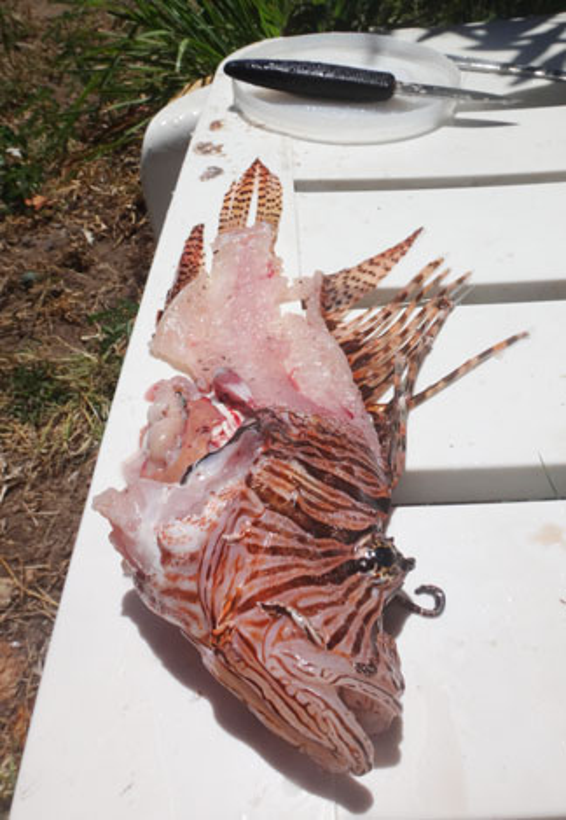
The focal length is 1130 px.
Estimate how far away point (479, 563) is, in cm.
55.2
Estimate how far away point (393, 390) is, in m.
0.612
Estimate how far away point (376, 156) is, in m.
0.802
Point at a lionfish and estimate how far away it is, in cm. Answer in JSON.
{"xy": [283, 476], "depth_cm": 50.6}
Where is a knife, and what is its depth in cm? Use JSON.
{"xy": [339, 81], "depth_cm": 79.9}
